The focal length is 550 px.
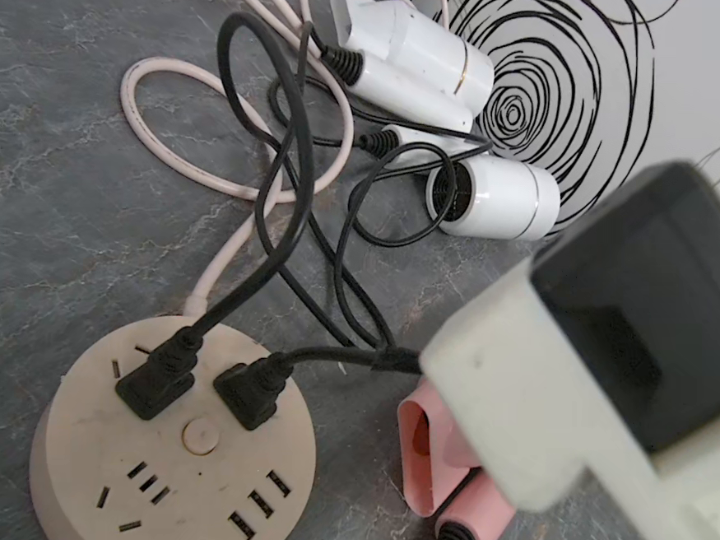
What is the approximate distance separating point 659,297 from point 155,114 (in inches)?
13.57

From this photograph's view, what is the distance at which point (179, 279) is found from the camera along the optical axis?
308 mm

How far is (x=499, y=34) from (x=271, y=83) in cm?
34.8

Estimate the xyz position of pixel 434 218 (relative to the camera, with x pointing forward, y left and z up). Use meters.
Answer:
(0.468, -0.065, 0.039)

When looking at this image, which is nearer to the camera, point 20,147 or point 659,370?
point 659,370

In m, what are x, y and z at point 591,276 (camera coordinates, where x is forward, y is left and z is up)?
(0.071, -0.031, -0.001)

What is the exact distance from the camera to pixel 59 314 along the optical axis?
265mm

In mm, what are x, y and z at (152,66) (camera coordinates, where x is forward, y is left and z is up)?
(371, 123, 114)

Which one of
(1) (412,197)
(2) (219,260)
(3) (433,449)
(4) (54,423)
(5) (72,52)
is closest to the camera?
(4) (54,423)

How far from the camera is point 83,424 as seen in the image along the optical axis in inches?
8.55

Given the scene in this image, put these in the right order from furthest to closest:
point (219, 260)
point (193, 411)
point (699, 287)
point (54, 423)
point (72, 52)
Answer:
point (72, 52) → point (219, 260) → point (193, 411) → point (54, 423) → point (699, 287)

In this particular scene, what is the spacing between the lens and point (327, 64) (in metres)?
0.47

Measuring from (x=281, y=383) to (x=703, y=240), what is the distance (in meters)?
0.20

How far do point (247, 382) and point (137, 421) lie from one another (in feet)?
0.14

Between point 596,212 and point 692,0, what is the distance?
1.893ft

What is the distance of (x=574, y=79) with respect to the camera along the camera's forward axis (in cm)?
60.6

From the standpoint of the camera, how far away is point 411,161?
46.6 centimetres

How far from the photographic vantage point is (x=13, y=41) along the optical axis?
13.02 inches

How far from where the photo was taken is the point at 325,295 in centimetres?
36.0

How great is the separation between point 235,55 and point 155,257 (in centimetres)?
19.1

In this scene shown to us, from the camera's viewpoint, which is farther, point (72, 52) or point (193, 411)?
point (72, 52)

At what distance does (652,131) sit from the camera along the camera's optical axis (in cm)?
55.2

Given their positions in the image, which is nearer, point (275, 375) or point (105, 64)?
point (275, 375)
